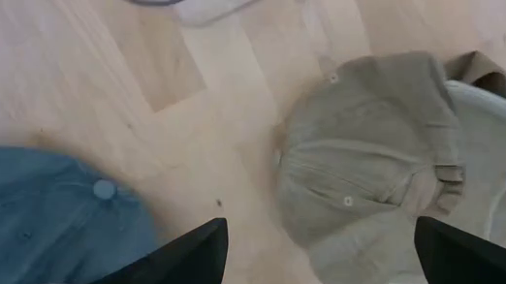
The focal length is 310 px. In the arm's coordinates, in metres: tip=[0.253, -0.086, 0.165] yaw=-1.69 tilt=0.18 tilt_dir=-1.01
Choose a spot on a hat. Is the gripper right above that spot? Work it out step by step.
Hat: at (400, 153)
Going straight down, the gripper lands at: (274, 151)
Offset right in the picture ≈ 0.105 m
Offset up in the picture ≈ -0.001 m
Picture right, in the arm's axes = (cos(yaw), sin(yaw)) = (cos(-1.69), sin(-1.69)) = (-0.119, -0.993)
Picture up, in the arm's axes = (-sin(yaw), cos(yaw)) = (0.993, -0.119)
Move = offset right * picture right + offset up * picture up = 0.105 * (-0.119, -0.993) + (-0.001) * (0.993, -0.119) = (-0.013, -0.104) m
New position = tip + move = (0.253, -0.086) + (-0.013, -0.104) = (0.240, -0.190) m
Distance to move = sqrt((-0.013)^2 + (-0.104)^2) = 0.105 m
Lined up (within 0.02 m)? 0.105 >= 0.02, so no
